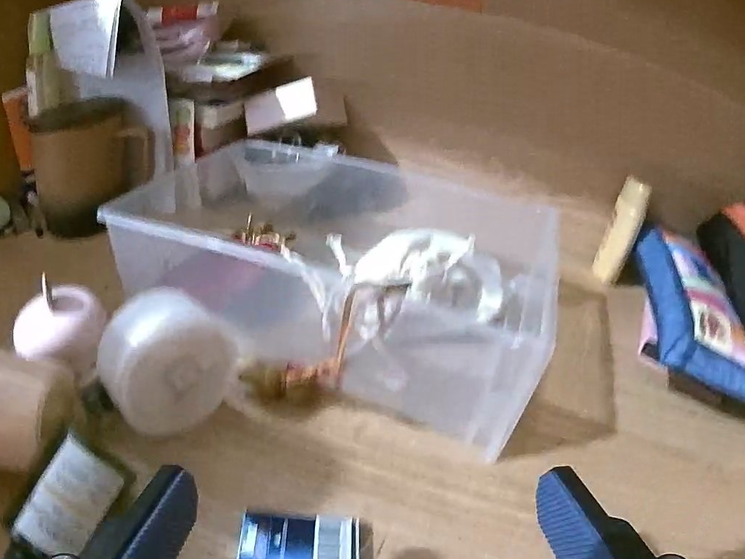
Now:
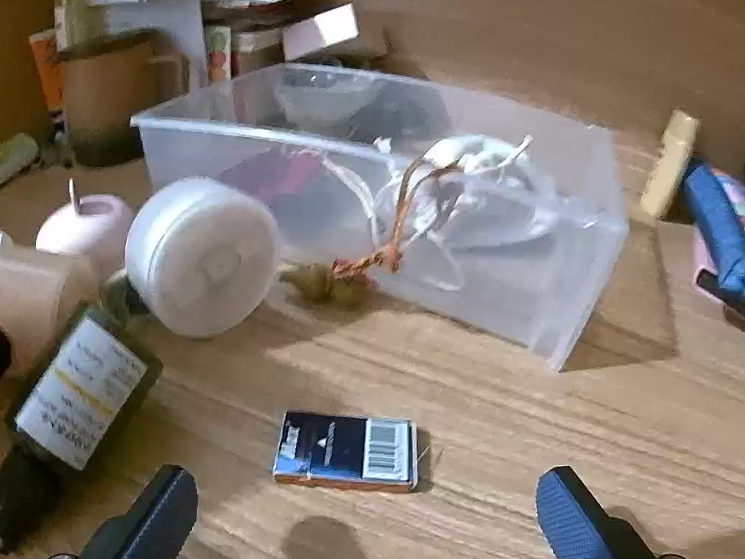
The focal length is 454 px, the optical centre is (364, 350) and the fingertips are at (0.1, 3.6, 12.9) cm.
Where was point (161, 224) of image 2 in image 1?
[131, 339]
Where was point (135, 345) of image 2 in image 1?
[114, 461]
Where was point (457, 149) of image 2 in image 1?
[405, 246]
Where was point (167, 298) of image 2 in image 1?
[137, 404]
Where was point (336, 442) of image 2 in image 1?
[289, 536]
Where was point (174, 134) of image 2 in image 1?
[139, 234]
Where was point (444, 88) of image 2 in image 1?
[397, 171]
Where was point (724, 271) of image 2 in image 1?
[666, 348]
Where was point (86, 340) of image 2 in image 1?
[70, 462]
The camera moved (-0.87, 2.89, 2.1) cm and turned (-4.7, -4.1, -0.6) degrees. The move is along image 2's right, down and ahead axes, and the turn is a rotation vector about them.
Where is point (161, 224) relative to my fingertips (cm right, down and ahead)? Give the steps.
Match in image 1: (131, 339)
Lens distortion: too large to triangulate
Depth by eye ≈ 15.3 cm
Right of the camera ≈ -7.6 cm
Down from the camera ≈ -4.7 cm
From the fingertips = (right, down, depth) - fingertips = (-7.6, -4.7, 15.3) - (0.1, 3.6, 12.9) = (-7.7, -8.3, 2.4) cm
If I closed now, would that point be between the fingertips? no
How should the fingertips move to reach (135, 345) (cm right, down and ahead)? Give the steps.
Match in image 1: (114, 461)
Lens distortion: too large to triangulate
Depth by eye ≈ 13.7 cm
Right of the camera ≈ -7.6 cm
Down from the camera ≈ -0.2 cm
From the fingertips = (right, down, depth) - fingertips = (-7.6, -0.2, 13.7) - (0.1, 3.6, 12.9) = (-7.7, -3.8, 0.8) cm
If I closed now, would that point be between the fingertips? no
